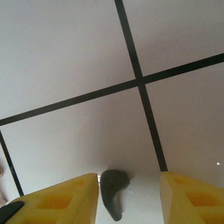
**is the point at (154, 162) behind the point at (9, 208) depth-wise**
yes

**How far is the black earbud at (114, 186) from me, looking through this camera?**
approx. 3.9 inches

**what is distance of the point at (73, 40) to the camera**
approx. 4.0 inches

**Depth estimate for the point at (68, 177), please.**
approx. 4.6 inches

